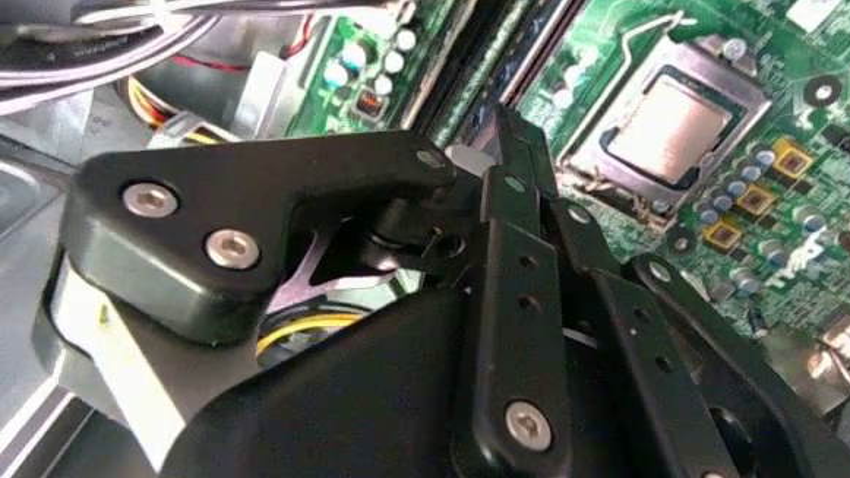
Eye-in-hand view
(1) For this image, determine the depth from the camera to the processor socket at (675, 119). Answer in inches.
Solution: 7.8 in.
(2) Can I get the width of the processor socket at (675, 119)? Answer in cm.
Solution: 6.4 cm.
